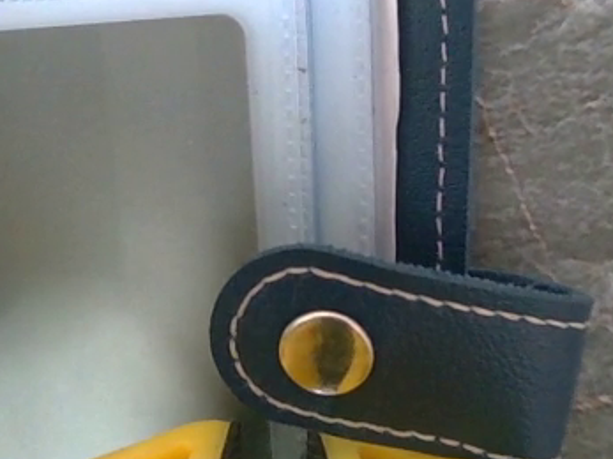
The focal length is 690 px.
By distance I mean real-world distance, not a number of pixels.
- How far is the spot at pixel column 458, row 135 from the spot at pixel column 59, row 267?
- 56 millimeters
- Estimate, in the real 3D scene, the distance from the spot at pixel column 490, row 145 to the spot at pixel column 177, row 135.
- 39 millimeters
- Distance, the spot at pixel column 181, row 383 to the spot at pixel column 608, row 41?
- 69 millimeters
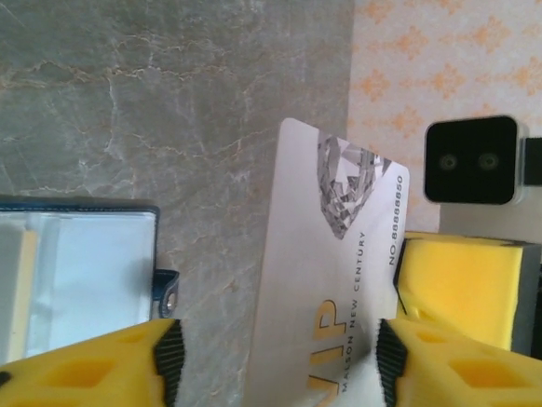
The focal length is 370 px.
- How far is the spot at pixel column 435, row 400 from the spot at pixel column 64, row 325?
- 172 millimeters
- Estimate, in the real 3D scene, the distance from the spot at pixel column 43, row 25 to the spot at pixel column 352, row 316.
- 180 millimeters
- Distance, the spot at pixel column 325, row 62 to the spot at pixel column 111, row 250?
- 419 millimeters
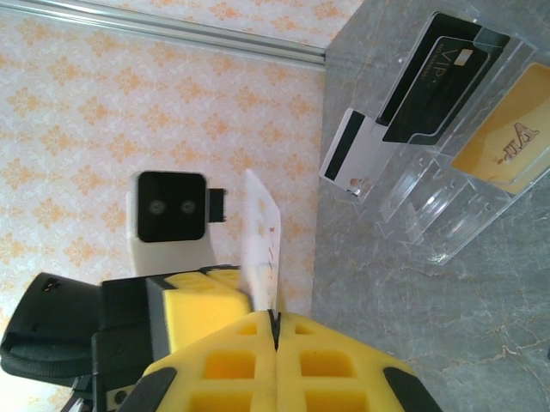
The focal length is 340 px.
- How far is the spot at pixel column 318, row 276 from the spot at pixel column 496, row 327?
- 409 millimeters
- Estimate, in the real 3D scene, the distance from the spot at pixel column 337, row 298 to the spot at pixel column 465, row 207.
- 316 millimeters
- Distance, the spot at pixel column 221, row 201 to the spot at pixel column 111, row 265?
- 555 millimeters
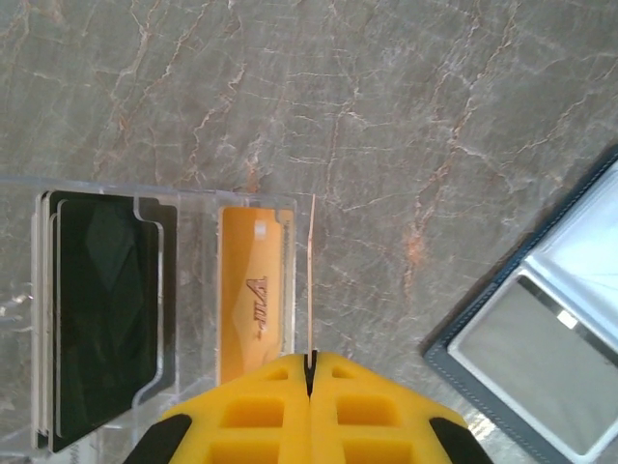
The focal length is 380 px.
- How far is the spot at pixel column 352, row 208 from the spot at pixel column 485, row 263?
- 79 millimeters
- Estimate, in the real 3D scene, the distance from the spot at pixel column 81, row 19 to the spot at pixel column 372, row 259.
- 227 millimeters
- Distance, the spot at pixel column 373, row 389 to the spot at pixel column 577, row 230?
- 183 millimeters
